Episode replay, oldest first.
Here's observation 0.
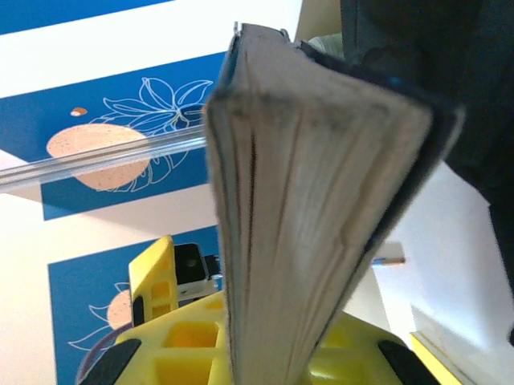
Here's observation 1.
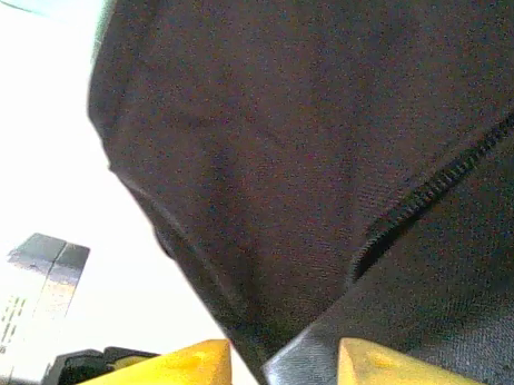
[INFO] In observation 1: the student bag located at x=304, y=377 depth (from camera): 0.166 m.
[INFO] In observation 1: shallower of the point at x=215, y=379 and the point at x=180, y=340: The point at x=215, y=379.
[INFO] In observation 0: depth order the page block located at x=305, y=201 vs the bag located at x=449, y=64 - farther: The bag.
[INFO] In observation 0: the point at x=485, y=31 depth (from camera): 0.181 m.
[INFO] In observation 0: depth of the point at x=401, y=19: 0.240 m.
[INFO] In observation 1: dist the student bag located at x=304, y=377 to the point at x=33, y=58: 0.370 m.
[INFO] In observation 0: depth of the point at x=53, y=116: 0.617 m.
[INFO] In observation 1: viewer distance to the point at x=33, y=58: 0.398 m.
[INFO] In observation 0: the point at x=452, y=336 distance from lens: 0.434 m.
